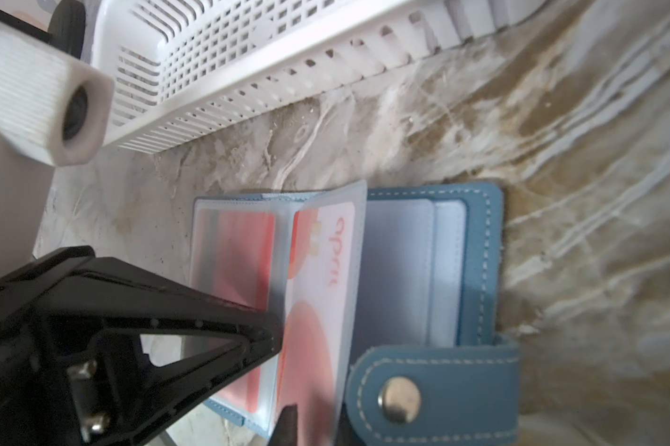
[request] need to line up on the card holder at pixel (481, 263), how much each way
Give it in centimeters. Answer in a sentence.
[reply] Correction is 4.9 centimeters right and 4.1 centimeters up.
[request] What depth would a depth sensor at the camera report for the card holder at pixel (481, 263), in centimeters? Tell me briefly.
[reply] Somewhere near 9.1 centimeters.
